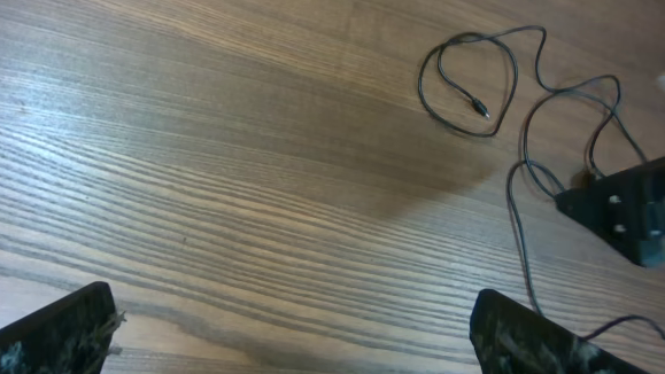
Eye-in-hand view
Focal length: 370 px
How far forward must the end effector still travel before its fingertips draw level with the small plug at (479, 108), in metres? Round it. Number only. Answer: 0.33
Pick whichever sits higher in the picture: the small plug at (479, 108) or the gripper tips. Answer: the small plug at (479, 108)
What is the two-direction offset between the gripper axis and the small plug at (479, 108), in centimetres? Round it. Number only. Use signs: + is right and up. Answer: +20, -5
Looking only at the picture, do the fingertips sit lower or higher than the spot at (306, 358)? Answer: higher
